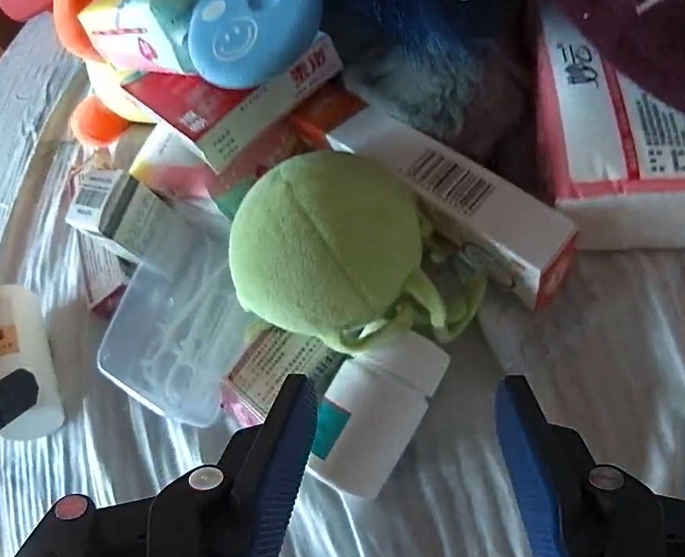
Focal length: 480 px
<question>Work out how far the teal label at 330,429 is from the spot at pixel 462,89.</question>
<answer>Approximately 13.0 centimetres.</answer>
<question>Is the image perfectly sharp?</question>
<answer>No, it's a little soft</answer>
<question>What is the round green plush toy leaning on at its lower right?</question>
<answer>A white bottle</answer>
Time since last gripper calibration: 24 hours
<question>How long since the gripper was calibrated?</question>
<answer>24 hours</answer>
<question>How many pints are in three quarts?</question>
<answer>There are six pints in three quarts.</answer>
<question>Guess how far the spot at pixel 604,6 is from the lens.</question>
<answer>The spot at pixel 604,6 sits about 10.6 centimetres away.</answer>
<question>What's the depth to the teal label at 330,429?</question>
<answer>That's 14.8 centimetres.</answer>
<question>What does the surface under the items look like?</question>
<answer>Shiny, wrinkled and silvery</answer>
